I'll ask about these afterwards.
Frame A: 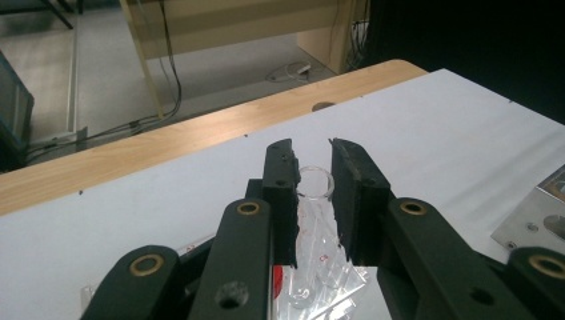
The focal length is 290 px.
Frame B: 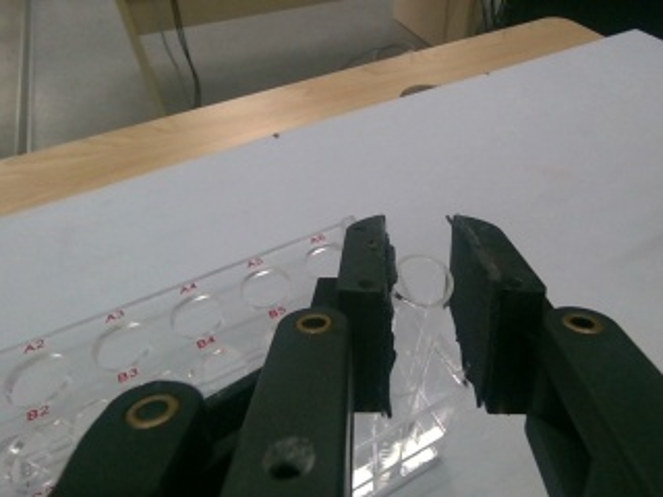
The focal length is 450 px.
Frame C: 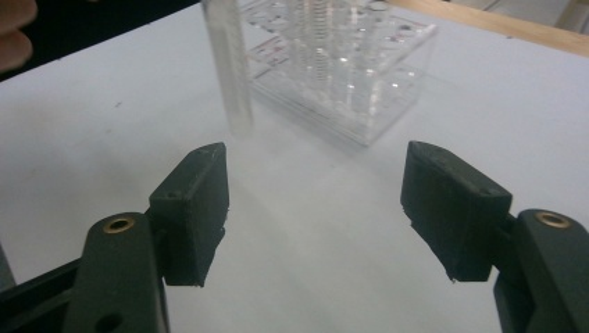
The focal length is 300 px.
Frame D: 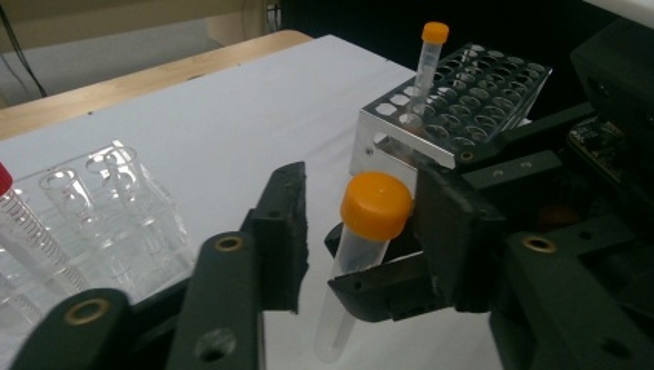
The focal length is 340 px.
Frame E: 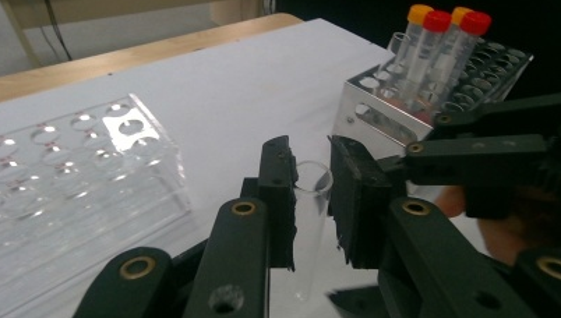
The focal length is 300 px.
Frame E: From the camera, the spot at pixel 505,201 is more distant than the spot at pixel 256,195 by 5.0 centimetres.
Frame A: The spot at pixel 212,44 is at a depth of 143.2 centimetres.
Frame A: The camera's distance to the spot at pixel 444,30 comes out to 104.1 centimetres.
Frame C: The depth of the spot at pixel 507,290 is 6.7 centimetres.
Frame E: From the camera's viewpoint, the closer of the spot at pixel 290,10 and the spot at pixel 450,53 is the spot at pixel 450,53.
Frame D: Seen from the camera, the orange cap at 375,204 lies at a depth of 9.7 centimetres.
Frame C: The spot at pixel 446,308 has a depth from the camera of 16.9 centimetres.
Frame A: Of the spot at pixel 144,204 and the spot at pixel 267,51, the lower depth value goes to the spot at pixel 144,204.
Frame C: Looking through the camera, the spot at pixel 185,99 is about 31.2 centimetres away.
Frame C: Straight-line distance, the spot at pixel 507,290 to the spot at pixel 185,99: 30.8 centimetres.
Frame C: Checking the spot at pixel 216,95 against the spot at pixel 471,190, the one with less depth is the spot at pixel 471,190.
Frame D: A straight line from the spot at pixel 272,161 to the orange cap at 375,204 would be 25.2 centimetres long.
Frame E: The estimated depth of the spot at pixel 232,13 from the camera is 188.2 centimetres.
